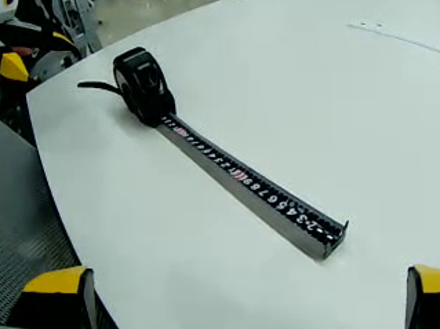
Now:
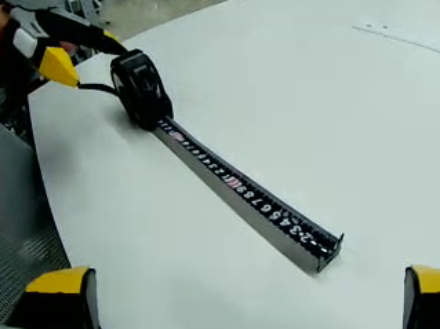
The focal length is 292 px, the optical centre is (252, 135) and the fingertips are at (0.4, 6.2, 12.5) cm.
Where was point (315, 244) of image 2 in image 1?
[321, 232]
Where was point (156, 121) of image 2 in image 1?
[159, 118]
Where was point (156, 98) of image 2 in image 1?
[159, 94]
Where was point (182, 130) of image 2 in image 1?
[186, 125]
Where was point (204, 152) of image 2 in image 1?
[209, 146]
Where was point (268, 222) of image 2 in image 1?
[275, 211]
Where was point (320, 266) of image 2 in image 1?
[326, 252]
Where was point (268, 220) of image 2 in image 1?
[275, 210]
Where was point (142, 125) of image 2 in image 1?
[146, 122]
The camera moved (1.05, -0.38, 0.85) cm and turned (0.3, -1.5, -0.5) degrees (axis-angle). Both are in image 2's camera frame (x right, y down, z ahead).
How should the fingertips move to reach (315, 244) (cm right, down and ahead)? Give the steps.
Same point in image 1: (321, 232)
Lens distortion: small
Corrected for the turn = (321, 232) rotated by (-0.3, 1.5, 0.5) degrees = (328, 235)
Shift in x = 328 - 315 = 13 px
Pixels from centre = 328 - 252 = 76 px
Depth = (focal length · move right - pixels from centre · move ahead) / shift = (292 · 1.05 - 76 · 0.85) / 13 = (306.6 - 64.6) / 13 = 242 / 13 = 18.6 cm
Right of the camera ≈ 4.3 cm
Down from the camera ≈ 7.5 cm
From the fingertips = (right, down, depth) - fingertips = (4.3, 7.5, 18.6) - (0.4, 6.2, 12.5) = (3.9, 1.3, 6.1) cm
Between the fingers? no
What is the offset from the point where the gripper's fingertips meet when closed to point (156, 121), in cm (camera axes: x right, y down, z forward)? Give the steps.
Same point in image 1: (159, 118)
Lens distortion: small
Corrected for the turn = (159, 118) rotated by (-0.3, 1.5, 0.5) degrees = (168, 119)
Shift in x = 168 - 156 = 12 px
Pixels from centre = 168 - 252 = -84 px
Depth = (focal length · move right - pixels from centre · move ahead) / shift = (292 · 1.05 - (-84) · 0.85) / 12 = (306.6 - (-71.4)) / 12 = 378 / 12 = 31.5 cm
Right of the camera ≈ -10.8 cm
Down from the camera ≈ -1.5 cm
From the fingertips = (right, down, depth) - fingertips = (-10.8, -1.5, 31.5) - (0.4, 6.2, 12.5) = (-11.2, -7.7, 19.0) cm
Between the fingers? no
